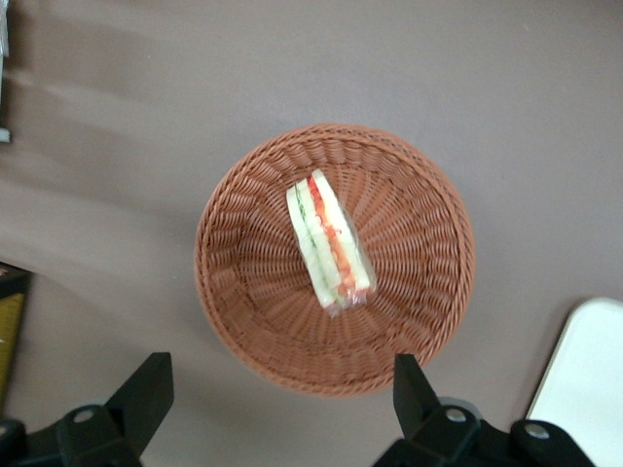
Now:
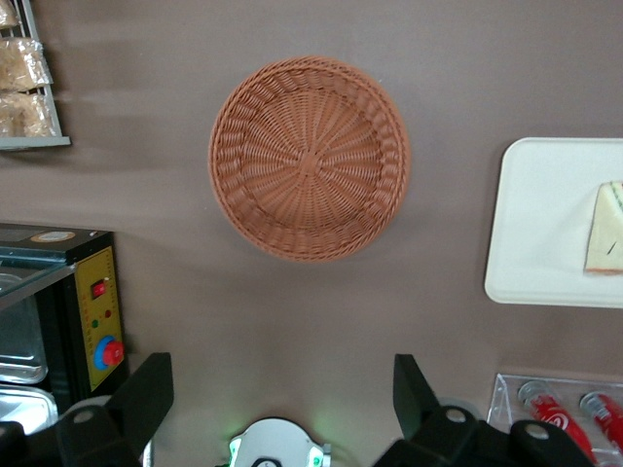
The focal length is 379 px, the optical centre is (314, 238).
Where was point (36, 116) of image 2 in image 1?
out of view
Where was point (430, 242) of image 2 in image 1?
[454, 394]
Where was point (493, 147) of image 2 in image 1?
[560, 298]
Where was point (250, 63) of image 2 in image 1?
[291, 113]
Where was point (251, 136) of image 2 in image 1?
[266, 204]
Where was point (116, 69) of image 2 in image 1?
[107, 65]
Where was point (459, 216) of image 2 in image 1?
[499, 371]
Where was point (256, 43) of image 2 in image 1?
[306, 90]
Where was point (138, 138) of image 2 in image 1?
[109, 161]
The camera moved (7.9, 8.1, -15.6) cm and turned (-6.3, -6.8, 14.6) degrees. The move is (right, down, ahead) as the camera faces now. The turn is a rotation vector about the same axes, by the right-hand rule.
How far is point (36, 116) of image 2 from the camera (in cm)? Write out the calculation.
Match in image 1: out of view, so can't triangulate
Estimated depth ≈ 58.0 cm
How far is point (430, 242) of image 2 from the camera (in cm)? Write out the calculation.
Match in image 1: (454, 394)
Lens distortion: small
Without the rotation = (454, 394) rotated by (6.3, 6.8, -14.6) degrees = (533, 309)
Disparity in x = 533 - 430 = 103 px
Pixels from centre = 533 - 314 = 219 px
Depth = (focal length × move right - pixels from centre × move ahead) / disparity = (379 × 7.9 - 219 × (-15.6)) / 103 = (2994.1 - (-3416.4)) / 103 = 6410.5 / 103 = 62.2 cm
